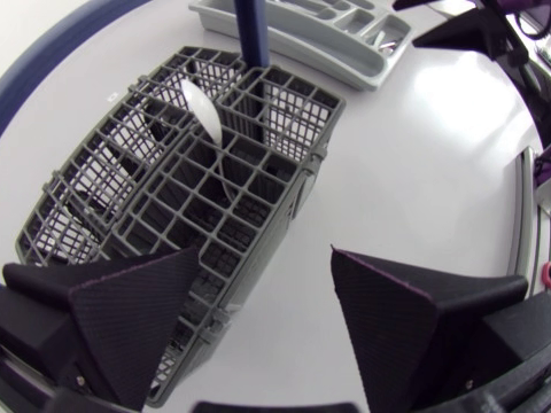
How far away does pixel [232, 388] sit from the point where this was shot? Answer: 7.5 inches
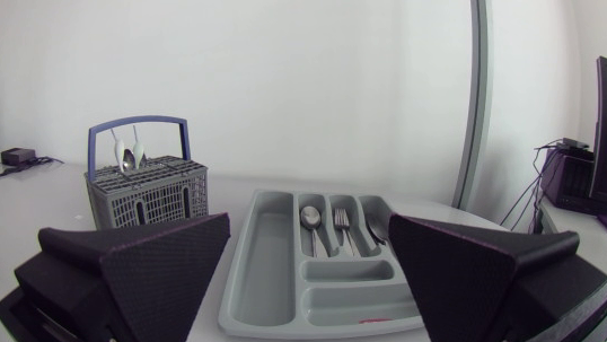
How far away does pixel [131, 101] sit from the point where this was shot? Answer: 27.9 inches
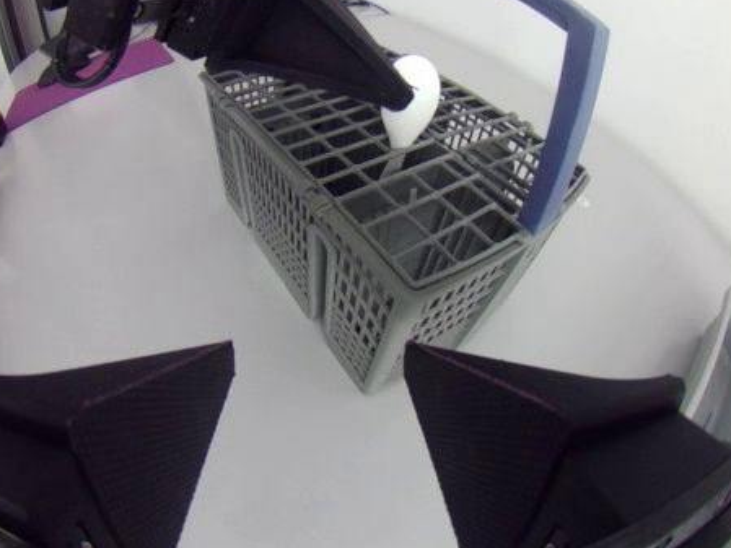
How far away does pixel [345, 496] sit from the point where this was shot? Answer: 7.0 inches
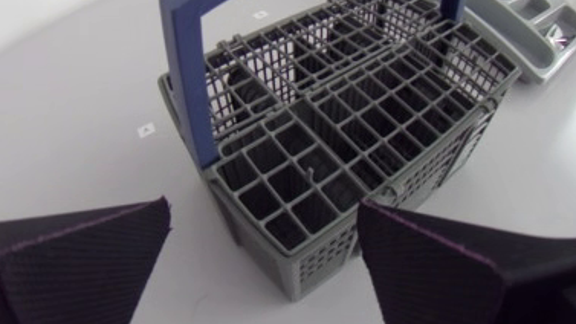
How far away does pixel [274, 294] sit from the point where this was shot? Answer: 9.8 inches
